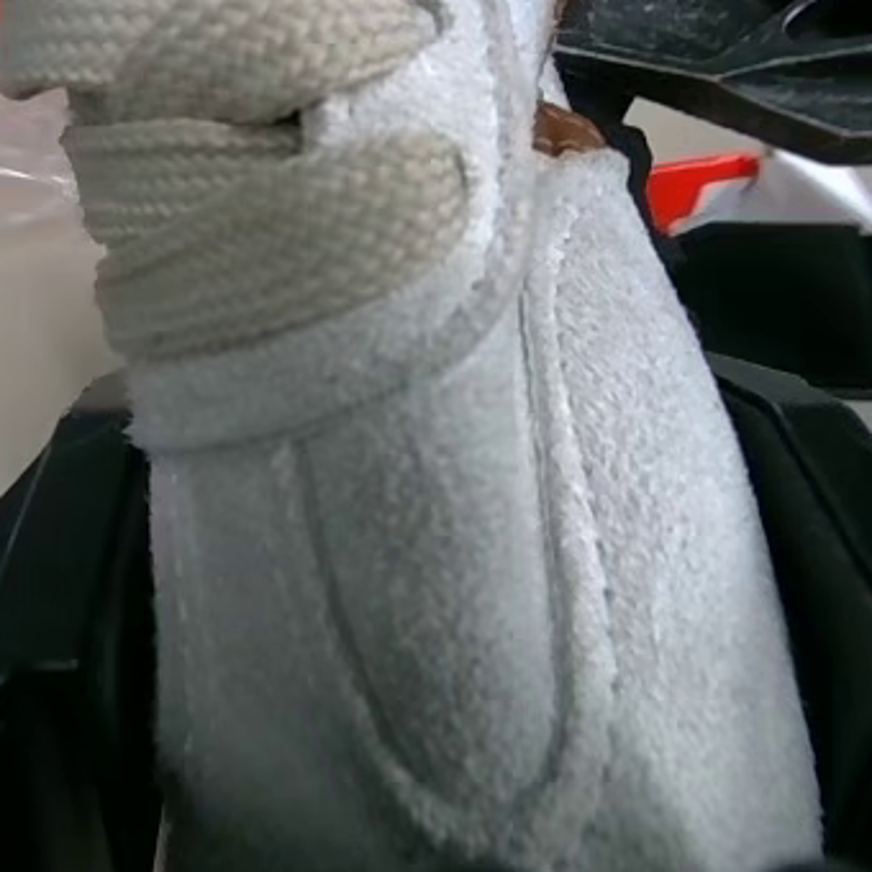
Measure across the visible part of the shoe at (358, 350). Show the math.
Real size ≈ 3.7 cm
Opposite edges: (135, 401), (667, 280)
Size in pixels = √((667 − 135)² + (401 − 280)²) = 546 px
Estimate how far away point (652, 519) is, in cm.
6.0
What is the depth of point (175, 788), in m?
0.063
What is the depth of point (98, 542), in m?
0.064
